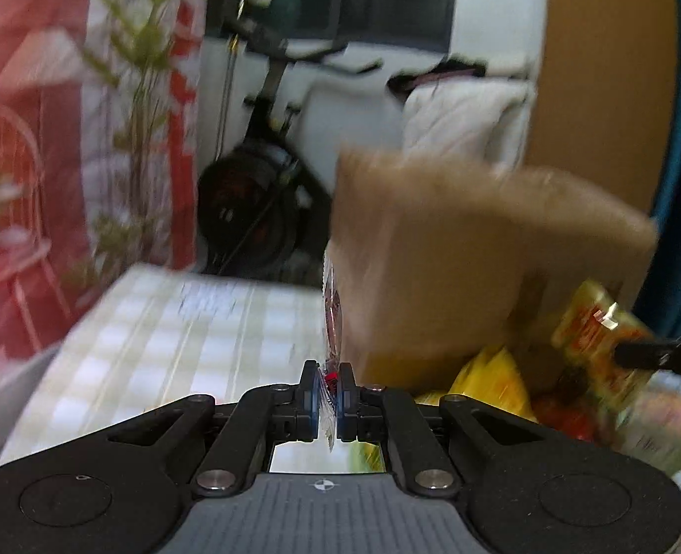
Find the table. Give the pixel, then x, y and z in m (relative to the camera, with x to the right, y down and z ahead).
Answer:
(194, 323), at (-0.182, 0.058, 0.433)

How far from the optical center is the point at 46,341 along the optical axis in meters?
0.702

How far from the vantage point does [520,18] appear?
943mm

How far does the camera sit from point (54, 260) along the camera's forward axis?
0.686 m

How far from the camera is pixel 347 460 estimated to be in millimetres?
295

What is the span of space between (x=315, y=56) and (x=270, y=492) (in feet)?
3.321

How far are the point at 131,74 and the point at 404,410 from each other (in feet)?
3.222

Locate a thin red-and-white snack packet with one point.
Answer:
[331, 323]

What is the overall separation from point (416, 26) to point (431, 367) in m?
1.457

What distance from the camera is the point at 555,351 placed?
0.294m

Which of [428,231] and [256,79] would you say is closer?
[428,231]

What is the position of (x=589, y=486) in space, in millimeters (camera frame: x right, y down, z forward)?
(47, 38, 48)

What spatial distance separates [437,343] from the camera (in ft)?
0.879

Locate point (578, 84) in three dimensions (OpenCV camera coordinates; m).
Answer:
(0.475, -0.382, 0.546)

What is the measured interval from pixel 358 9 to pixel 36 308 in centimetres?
159.8

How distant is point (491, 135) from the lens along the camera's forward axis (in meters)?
0.803

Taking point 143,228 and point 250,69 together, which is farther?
point 250,69

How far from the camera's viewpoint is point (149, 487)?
0.167ft

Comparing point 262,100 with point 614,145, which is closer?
point 614,145
